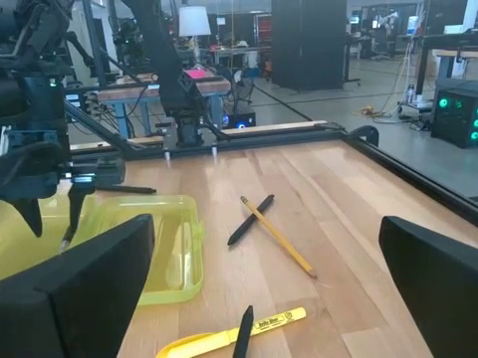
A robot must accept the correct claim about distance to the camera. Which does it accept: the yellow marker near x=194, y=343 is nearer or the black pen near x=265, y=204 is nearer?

The yellow marker is nearer.

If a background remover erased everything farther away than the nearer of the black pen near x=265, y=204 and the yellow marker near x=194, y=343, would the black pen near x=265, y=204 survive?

No.

